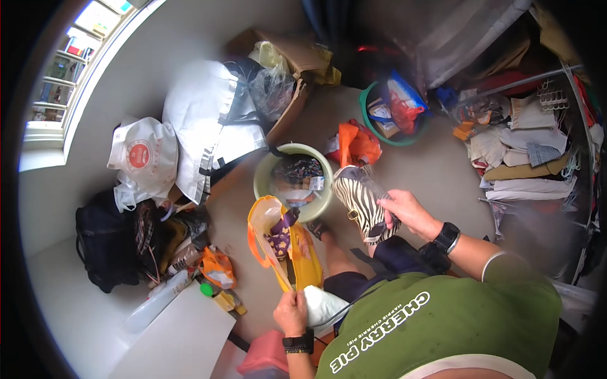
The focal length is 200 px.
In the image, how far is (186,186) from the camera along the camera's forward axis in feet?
2.01

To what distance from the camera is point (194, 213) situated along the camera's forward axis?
1.07 meters

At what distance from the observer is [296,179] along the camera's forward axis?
935mm

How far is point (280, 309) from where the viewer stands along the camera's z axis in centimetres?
37.7

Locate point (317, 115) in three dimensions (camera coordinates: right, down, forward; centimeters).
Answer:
(0.4, -45.4, 101.9)

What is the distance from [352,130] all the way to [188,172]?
2.395 ft

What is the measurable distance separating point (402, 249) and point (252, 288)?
1.06 m

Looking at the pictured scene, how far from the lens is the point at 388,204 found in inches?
15.06

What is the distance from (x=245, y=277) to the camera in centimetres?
119.1

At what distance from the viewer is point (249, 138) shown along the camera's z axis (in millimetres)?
567

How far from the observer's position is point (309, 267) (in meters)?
0.56

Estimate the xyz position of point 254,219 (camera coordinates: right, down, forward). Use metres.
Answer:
(-0.198, 0.071, 0.600)

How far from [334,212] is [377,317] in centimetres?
78.6

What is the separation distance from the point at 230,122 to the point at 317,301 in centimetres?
57.6

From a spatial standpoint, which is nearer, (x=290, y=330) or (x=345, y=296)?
(x=290, y=330)

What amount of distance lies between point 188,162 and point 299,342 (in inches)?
25.64

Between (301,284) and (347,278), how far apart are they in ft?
0.85

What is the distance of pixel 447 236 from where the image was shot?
295 millimetres

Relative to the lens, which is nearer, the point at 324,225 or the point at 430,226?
the point at 430,226

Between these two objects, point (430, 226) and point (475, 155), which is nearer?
point (430, 226)

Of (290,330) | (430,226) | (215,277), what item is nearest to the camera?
(430,226)

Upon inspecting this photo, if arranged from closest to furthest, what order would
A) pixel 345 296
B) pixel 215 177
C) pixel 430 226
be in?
1. pixel 430 226
2. pixel 345 296
3. pixel 215 177

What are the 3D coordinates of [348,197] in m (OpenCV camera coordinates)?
(0.090, 0.001, 0.531)
